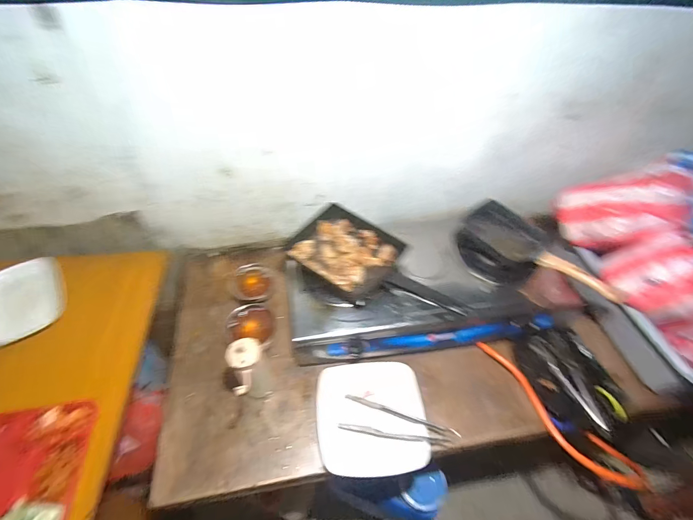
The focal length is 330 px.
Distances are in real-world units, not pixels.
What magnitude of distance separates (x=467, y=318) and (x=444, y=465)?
30.00 inches

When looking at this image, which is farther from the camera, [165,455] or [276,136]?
[276,136]

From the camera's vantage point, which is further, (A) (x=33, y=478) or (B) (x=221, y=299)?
(B) (x=221, y=299)

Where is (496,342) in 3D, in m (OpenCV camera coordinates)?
(0.361, 0.199, 0.804)

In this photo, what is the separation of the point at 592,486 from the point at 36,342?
5.540 feet

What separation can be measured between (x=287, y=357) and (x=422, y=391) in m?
0.32

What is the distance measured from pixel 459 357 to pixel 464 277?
0.643ft

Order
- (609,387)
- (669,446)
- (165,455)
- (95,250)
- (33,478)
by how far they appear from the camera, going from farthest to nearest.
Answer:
(669,446)
(95,250)
(609,387)
(165,455)
(33,478)

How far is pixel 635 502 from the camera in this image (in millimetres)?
1100

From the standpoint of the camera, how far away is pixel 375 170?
0.98 m

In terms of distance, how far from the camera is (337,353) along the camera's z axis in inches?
29.68

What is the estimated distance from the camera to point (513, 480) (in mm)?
1220

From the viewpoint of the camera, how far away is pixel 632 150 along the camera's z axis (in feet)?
2.71

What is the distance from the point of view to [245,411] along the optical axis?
713 mm

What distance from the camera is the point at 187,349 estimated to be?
0.78m

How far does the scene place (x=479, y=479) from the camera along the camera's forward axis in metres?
1.25

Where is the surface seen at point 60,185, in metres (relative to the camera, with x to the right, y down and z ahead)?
(-0.668, -0.174, 0.779)

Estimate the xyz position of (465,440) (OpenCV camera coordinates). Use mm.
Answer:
(252, 382, 707)

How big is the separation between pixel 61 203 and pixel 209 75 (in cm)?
47.8

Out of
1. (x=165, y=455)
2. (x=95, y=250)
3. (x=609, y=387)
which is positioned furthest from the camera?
(x=95, y=250)

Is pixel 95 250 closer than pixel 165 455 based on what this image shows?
No

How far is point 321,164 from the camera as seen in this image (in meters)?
0.95

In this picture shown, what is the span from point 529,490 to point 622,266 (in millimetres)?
923
